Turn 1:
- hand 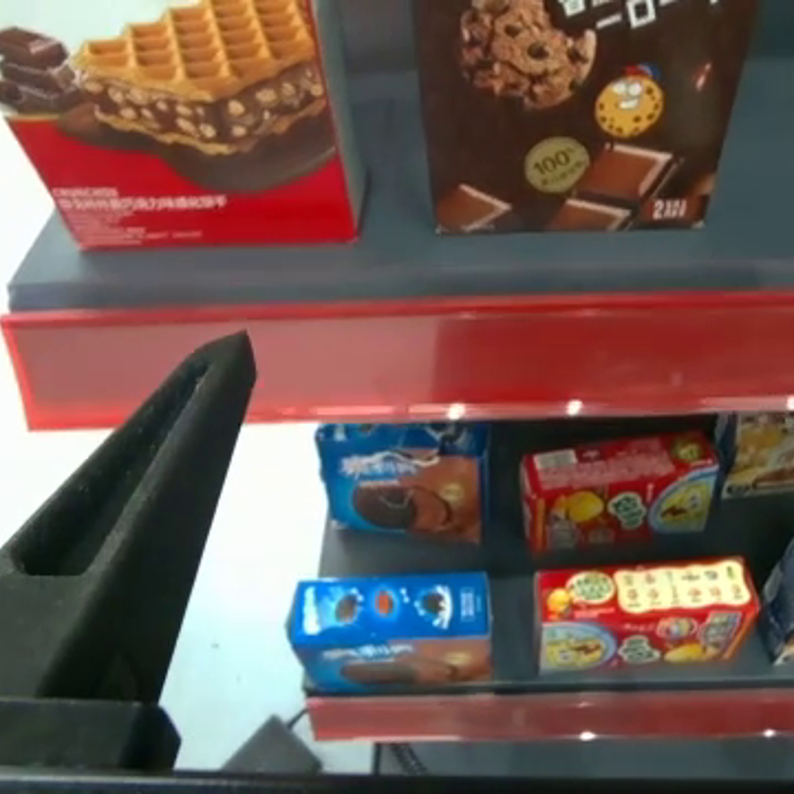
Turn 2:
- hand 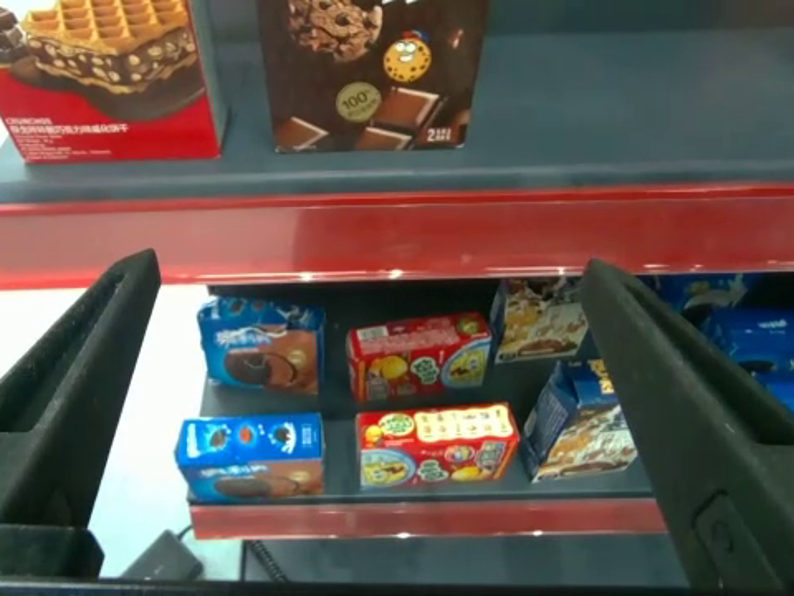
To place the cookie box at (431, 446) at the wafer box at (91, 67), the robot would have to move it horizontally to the left in the image.
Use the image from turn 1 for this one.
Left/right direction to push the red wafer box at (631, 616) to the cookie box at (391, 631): left.
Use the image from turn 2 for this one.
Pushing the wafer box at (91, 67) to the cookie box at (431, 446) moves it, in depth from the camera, farther
